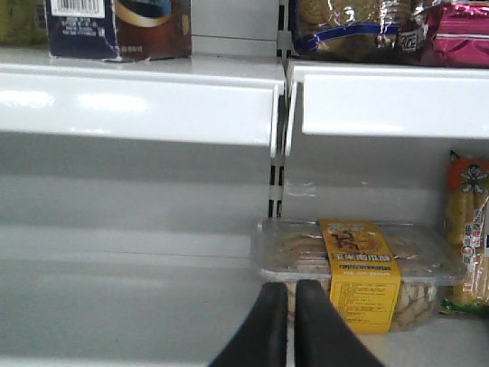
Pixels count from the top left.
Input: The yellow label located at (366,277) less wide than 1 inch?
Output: No.
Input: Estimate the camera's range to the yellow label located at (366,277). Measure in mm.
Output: 469
